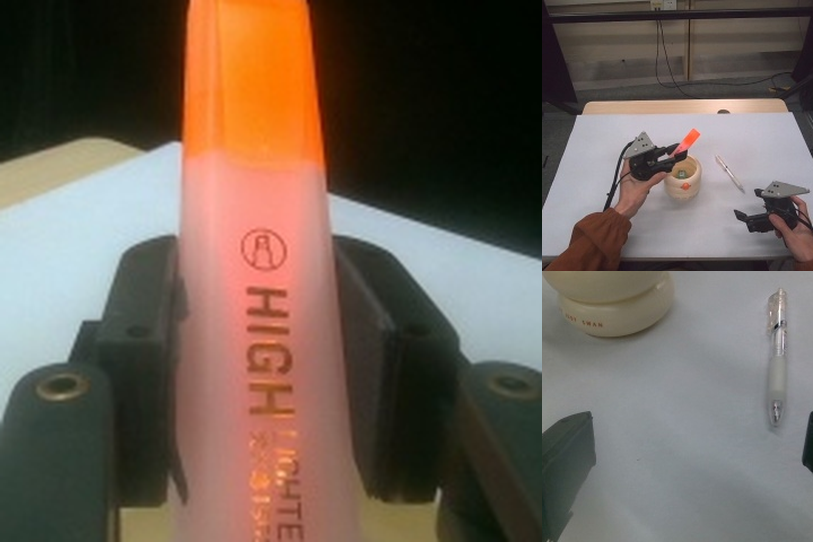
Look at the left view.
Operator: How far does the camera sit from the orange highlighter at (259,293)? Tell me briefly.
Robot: That's 80 millimetres.
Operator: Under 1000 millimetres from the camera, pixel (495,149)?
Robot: Yes.
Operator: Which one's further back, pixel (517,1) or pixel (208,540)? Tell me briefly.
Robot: Pixel (517,1), I'd say.
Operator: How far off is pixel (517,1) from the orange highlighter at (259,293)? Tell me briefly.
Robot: The distance is about 699 millimetres.
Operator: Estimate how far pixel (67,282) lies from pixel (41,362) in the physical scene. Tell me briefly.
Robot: Best guess: 73 millimetres.
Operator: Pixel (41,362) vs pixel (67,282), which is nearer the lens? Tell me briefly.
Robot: Pixel (41,362) is nearer the lens.
